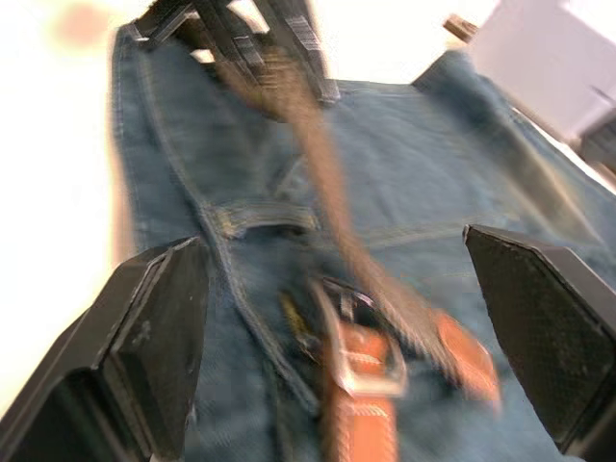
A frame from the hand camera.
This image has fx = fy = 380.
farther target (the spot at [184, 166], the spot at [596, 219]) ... The spot at [596, 219].
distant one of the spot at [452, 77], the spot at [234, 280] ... The spot at [452, 77].
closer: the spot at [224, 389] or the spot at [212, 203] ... The spot at [224, 389].
